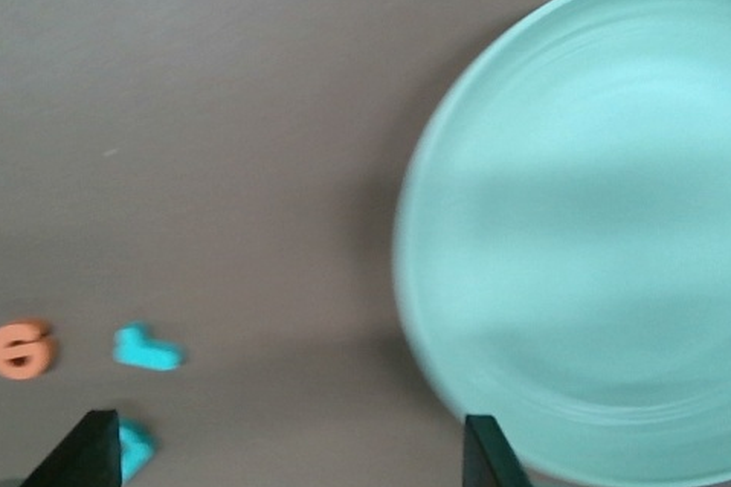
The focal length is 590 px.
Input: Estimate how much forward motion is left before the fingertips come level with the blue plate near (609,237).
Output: about 3.0 inches
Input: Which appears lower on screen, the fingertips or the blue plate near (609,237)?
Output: the fingertips
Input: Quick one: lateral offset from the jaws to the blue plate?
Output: right 4.7 inches
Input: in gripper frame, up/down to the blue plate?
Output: up 1.6 inches
